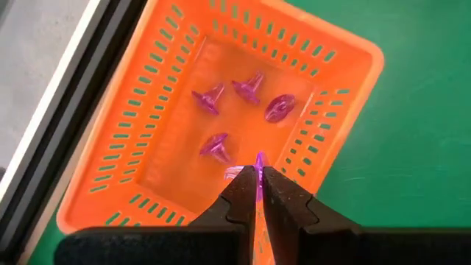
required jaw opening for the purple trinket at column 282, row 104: 14 mm.
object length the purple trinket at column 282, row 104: 24 mm.
